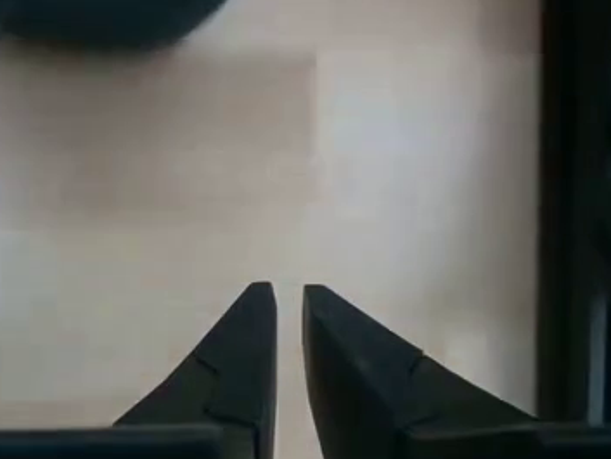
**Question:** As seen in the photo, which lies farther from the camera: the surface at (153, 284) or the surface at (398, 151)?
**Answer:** That would be the surface at (398, 151).

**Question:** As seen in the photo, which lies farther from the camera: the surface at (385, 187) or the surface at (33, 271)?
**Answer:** That would be the surface at (385, 187).

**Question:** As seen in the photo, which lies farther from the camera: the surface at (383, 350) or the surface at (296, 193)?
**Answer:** That would be the surface at (296, 193).

